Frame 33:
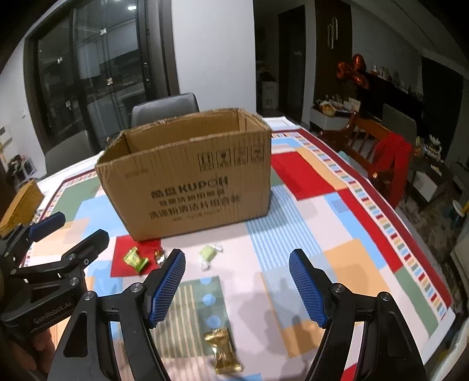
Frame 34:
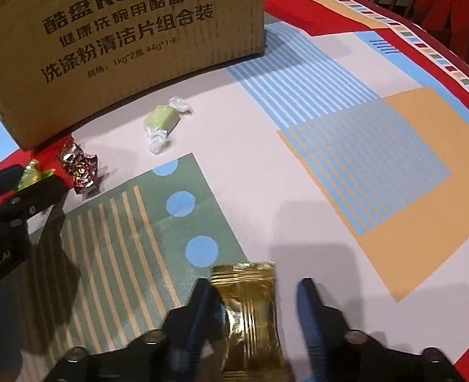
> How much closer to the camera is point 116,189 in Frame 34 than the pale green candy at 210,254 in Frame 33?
87 millimetres
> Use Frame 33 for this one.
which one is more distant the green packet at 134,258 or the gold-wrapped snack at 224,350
The green packet
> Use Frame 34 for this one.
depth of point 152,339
Around 76 millimetres
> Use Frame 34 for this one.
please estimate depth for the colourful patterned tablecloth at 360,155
Around 163 millimetres
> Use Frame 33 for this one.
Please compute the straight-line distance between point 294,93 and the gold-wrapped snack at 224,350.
Around 3274 millimetres
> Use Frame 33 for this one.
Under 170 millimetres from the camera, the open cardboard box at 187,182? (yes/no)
No
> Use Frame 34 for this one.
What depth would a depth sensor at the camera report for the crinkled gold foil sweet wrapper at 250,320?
Around 108 millimetres
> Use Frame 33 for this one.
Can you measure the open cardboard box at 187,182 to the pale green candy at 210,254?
Around 106 millimetres
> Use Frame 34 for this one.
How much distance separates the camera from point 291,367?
Around 101 millimetres
